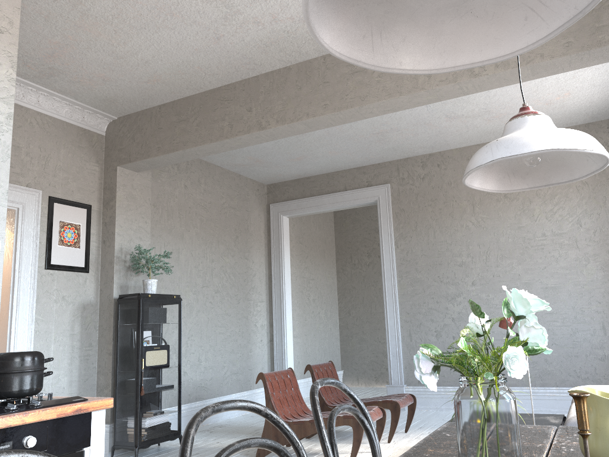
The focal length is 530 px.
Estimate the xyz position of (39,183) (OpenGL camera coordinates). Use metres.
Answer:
(-2.60, 0.41, -4.77)

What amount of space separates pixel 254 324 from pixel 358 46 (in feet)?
22.8

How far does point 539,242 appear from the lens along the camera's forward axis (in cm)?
627

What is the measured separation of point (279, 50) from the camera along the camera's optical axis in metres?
4.28

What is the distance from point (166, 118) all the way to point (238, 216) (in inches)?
98.3

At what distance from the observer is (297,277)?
342 inches

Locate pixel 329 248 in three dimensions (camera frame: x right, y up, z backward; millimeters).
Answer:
(48, -375, -9923)

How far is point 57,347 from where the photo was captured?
4721 mm

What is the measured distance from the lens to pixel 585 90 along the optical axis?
17.5ft

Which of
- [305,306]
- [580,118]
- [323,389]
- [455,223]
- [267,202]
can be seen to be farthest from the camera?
[305,306]

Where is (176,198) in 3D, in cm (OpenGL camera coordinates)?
(-181, 36, -635)

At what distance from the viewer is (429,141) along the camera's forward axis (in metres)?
6.59

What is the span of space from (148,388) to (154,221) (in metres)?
1.98

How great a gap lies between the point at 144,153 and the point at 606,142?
5.12 meters

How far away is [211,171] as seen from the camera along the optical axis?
702cm

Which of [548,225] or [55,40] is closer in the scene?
[55,40]

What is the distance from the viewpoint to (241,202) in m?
7.55

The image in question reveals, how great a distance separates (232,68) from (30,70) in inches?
66.3

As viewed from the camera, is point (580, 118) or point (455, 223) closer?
point (580, 118)

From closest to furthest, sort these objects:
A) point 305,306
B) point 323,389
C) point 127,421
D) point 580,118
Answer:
1. point 127,421
2. point 323,389
3. point 580,118
4. point 305,306

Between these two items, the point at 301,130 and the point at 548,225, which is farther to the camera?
the point at 548,225

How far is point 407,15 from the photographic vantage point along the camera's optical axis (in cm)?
80

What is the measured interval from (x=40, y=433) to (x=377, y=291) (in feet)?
26.8
